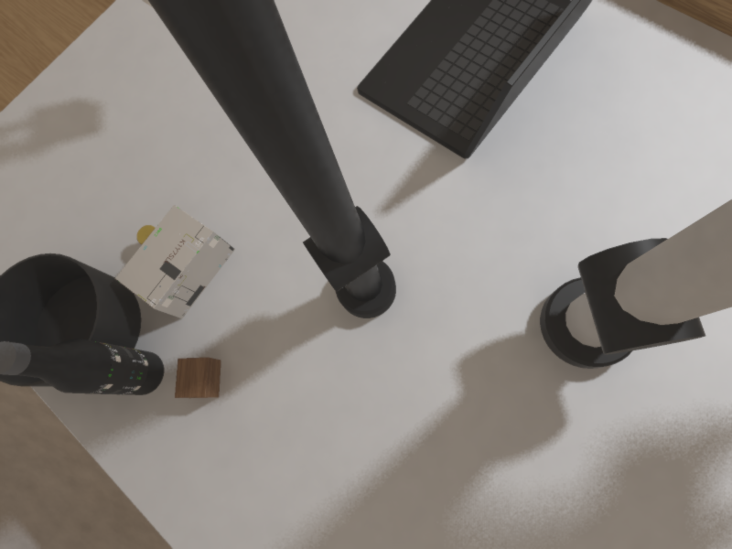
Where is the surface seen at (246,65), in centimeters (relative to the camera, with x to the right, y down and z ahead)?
(-5.2, -9.2, 20.7)

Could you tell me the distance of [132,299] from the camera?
67.2 cm

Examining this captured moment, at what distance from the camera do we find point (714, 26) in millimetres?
689

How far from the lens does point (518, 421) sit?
58.2 centimetres

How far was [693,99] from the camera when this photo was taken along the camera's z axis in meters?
0.666

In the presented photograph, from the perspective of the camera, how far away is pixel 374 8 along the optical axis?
0.774 metres

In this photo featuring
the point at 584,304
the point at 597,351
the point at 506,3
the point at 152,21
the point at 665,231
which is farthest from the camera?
the point at 152,21

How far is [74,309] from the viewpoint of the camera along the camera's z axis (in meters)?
0.691

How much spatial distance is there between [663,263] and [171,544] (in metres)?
0.632

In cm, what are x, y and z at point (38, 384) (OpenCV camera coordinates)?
(-39.9, 13.5, 57.4)

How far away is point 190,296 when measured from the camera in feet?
2.155

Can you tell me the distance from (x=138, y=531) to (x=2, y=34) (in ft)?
7.210

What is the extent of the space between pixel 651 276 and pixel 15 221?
0.874 m

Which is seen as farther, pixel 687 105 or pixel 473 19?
pixel 473 19

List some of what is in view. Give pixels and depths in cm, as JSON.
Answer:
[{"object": "box", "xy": [175, 263], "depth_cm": 61.2}, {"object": "pot", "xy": [63, 306], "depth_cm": 69.5}, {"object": "bottle", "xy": [85, 367], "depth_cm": 50.9}, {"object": "laptop", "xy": [467, 64], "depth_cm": 71.0}]

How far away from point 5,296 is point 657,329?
2.536 feet

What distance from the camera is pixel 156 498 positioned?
0.610 metres

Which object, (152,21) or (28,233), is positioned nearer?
(28,233)
